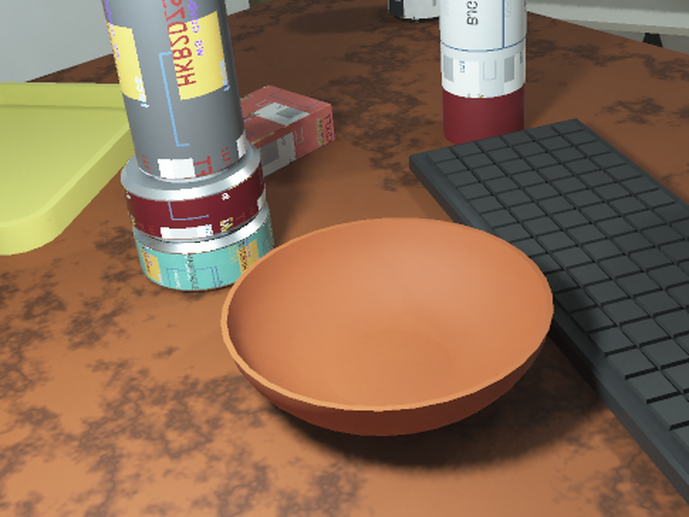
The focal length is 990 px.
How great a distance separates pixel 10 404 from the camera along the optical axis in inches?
20.55

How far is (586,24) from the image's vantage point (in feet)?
6.819

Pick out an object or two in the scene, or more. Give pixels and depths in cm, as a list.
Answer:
- can (195, 200): 56.1 cm

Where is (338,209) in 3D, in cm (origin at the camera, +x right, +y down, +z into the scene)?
(-0.4, -3.3, 66.9)

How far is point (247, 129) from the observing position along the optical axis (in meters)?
0.717

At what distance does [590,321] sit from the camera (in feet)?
1.683

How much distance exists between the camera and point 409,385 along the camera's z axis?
0.502 meters

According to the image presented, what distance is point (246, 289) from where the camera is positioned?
20.56 inches

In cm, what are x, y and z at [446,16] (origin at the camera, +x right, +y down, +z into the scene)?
(7.0, -16.7, 68.8)

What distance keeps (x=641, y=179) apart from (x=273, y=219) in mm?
239

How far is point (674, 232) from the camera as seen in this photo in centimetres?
57.8

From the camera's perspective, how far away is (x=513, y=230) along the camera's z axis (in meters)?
0.594
